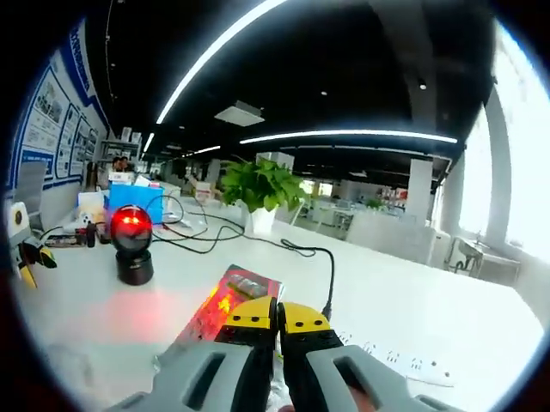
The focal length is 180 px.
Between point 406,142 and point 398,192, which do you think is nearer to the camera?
point 406,142

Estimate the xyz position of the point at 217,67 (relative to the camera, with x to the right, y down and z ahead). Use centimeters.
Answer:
(-111.0, -235.3, 210.9)

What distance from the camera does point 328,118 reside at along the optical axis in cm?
344.1

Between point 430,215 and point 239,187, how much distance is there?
5.89 meters

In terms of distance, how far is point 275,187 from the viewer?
2.141 ft

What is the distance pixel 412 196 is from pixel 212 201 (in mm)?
4866

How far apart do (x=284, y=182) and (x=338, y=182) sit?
15.832ft

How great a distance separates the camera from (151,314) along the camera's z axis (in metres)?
0.18

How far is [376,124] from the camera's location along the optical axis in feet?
10.12

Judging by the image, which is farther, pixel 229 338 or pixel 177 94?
pixel 177 94

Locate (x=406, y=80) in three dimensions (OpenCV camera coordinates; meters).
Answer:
(1.652, -1.817, 1.595)

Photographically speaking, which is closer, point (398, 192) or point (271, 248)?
point (271, 248)

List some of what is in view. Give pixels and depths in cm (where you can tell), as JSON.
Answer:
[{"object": "scanner", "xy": [131, 246], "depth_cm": 22.4}, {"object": "sheet goods", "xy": [225, 302]}]

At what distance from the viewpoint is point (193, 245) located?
0.48 metres

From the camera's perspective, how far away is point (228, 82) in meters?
2.58

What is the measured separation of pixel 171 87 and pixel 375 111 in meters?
4.01

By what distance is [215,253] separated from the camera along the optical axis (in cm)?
45.7

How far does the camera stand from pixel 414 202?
4.08 metres
